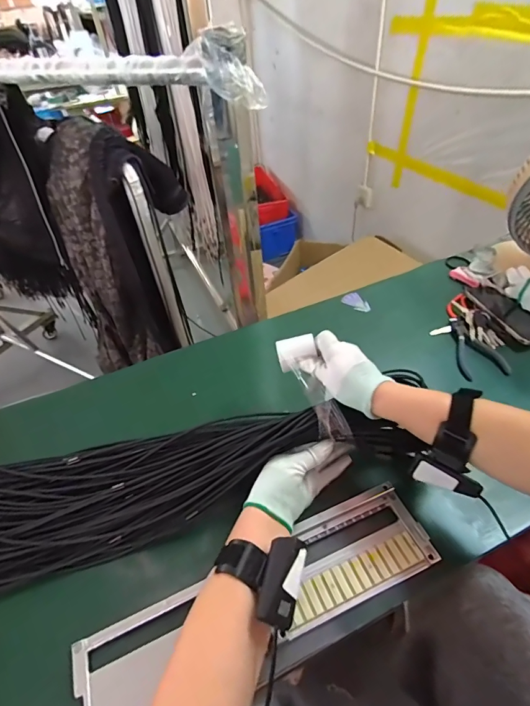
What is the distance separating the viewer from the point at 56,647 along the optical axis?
1.324ft

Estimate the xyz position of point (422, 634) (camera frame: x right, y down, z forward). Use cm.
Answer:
(18.8, 33.7, 46.1)

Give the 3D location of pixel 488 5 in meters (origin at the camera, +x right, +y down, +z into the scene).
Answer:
(0.550, -0.856, 0.948)

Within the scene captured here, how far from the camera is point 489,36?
990 millimetres

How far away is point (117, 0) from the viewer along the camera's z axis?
3.701 feet

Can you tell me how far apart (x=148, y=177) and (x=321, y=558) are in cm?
81.5

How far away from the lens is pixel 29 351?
5.435 ft

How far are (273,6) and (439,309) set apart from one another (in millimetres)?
1746

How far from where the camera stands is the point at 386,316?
2.500 feet

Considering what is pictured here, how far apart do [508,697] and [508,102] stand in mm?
1205

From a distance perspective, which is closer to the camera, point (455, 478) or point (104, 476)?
point (455, 478)

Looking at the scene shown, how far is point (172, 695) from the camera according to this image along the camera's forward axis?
0.995ft

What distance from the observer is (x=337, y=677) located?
940 mm

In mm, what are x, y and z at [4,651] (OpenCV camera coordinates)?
(-273, 314, 404)

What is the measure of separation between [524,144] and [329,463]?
100.8 cm

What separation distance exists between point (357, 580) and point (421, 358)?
1.302 feet

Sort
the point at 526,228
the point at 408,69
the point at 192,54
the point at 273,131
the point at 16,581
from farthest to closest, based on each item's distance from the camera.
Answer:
the point at 273,131
the point at 408,69
the point at 526,228
the point at 192,54
the point at 16,581

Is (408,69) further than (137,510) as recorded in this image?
Yes

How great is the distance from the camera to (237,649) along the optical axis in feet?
1.094

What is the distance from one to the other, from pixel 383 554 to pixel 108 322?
913 millimetres

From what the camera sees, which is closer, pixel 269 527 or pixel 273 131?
pixel 269 527

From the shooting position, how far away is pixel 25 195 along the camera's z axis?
2.850 feet

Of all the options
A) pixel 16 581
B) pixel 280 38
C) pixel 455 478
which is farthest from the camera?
pixel 280 38
